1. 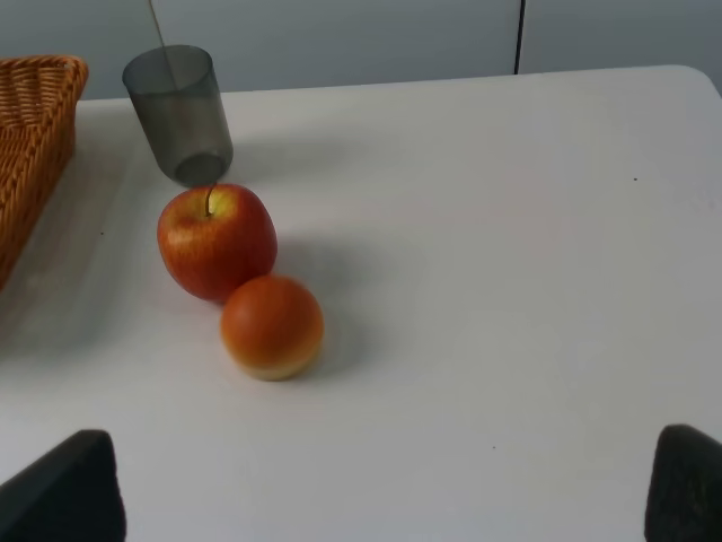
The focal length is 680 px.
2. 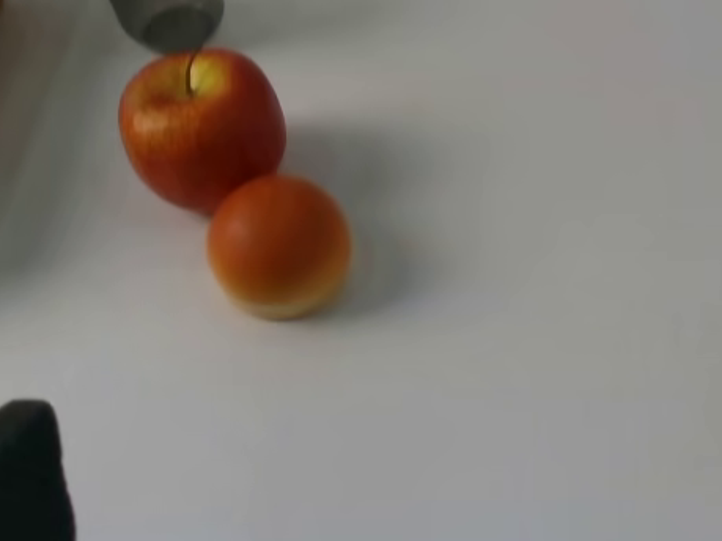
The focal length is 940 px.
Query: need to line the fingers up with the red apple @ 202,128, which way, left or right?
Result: Left.
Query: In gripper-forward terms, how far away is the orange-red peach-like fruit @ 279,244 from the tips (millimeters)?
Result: 269 millimetres.
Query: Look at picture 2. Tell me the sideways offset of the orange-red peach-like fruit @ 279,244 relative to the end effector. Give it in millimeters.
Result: Left by 56 millimetres.
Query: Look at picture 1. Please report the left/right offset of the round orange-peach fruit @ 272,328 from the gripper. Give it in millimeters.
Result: Left by 56 millimetres.
